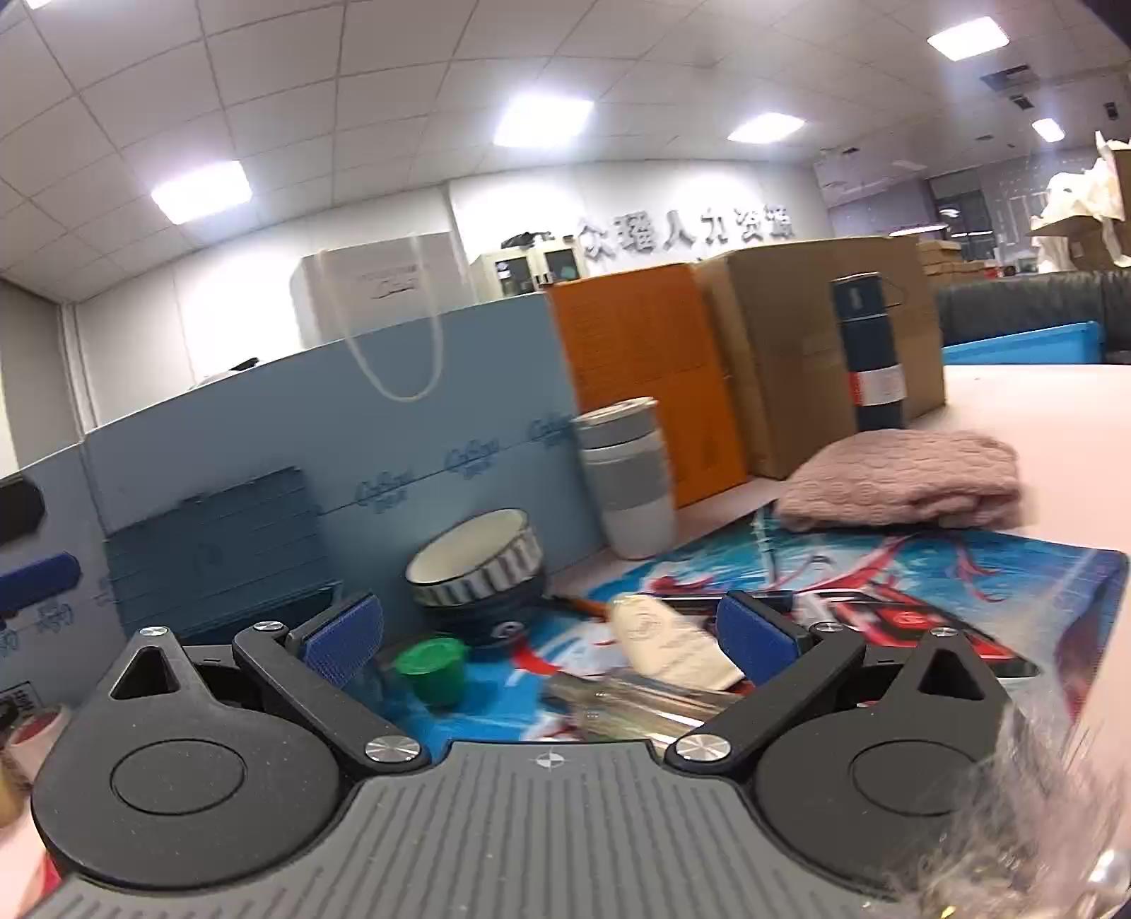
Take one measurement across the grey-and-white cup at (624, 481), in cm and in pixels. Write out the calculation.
Physical size ≈ 8.0 cm
Opposite edges: (589, 490), (670, 471)
Size in pixels = √((670 − 589)² + (490 − 471)²) = 83 px
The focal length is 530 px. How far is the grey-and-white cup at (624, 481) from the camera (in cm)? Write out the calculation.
Depth = focal length × physical size / size in pixels = 530 × 8.0 / 83 = 51.1 cm
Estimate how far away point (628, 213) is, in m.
4.43
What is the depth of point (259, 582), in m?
0.36
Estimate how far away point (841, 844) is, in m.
0.04
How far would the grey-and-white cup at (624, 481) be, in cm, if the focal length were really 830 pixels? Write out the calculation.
Depth = focal length × physical size / size in pixels = 830 × 8.0 / 83 = 80.0 cm
